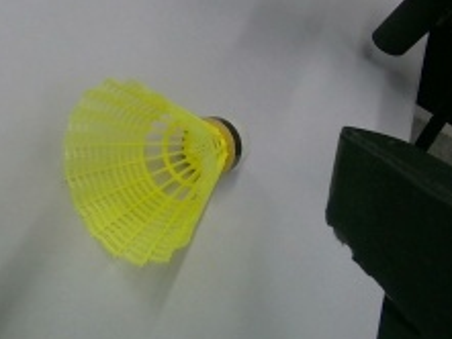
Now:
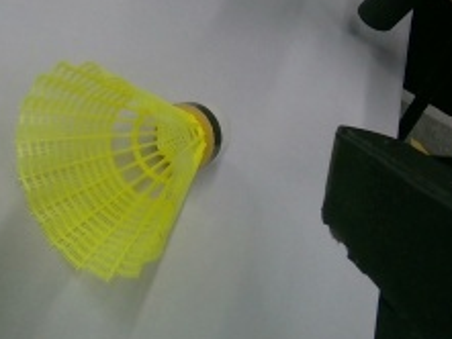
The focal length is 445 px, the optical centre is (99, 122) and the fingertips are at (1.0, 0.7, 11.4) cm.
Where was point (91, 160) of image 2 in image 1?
[126, 164]
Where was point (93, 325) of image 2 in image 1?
[126, 305]
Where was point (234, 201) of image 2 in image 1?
[251, 206]
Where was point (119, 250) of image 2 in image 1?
[150, 241]
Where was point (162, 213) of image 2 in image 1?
[188, 212]
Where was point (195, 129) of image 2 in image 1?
[218, 140]
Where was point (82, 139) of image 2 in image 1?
[120, 146]
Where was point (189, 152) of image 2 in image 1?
[213, 159]
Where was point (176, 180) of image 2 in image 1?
[201, 184]
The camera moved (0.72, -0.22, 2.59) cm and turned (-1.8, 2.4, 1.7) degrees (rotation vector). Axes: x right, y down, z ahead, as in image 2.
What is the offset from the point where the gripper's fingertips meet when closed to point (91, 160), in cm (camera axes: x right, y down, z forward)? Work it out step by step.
Match in image 1: (126, 164)
Lens distortion: small
Without the rotation = (126, 164) rotated by (1.8, -2.4, -1.7) degrees = (108, 149)
Shift in x = 108 − 91 = 17 px
Pixels from centre = 108 − 99 = 9 px
Depth = (focal length × move right − pixels from centre × move ahead) / shift = (445 × 0.72 − 9 × 2.59) / 17 = (320.4 − 23.31) / 17 = 297.09 / 17 = 17.5 cm
Right of the camera = (x − centre x) × depth / focal length = (91 − 99) × 17.5 / 445 = -0.3 cm
Down from the camera = (y − centre y) × depth / focal length = (160 − 122) × 17.5 / 445 = 1.5 cm
Offset = (right, down, depth) − fingertips = (-0.3, 1.5, 17.5) − (1.0, 0.7, 11.4) = (-1.3, 0.8, 6.1) cm
Would closing now pinch that exact spot? no
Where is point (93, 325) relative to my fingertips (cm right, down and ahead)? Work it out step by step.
Match in image 1: (126, 305)
Lens distortion: small
Without the rotation = (126, 305) rotated by (1.8, -2.4, -1.7) degrees = (112, 288)
Shift in y = 288 − 325 = -37 px
Pixels from centre = 288 − 122 = 166 px
Depth = (focal length × move down − pixels from centre × move ahead) / shift = (445 × (-0.22) − 166 × 2.59) / (-37) = (-97.9 − 429.94) / (-37) = -527.84 / (-37) = 14.3 cm
Right of the camera = (x − centre x) × depth / focal length = (93 − 99) × 14.3 / 445 = -0.2 cm
Down from the camera = (y − centre y) × depth / focal length = (325 − 122) × 14.3 / 445 = 6.5 cm
Offset = (right, down, depth) − fingertips = (-0.2, 6.5, 14.3) − (1.0, 0.7, 11.4) = (-1.2, 5.8, 2.9) cm
Would closing now pinch that exact spot? no
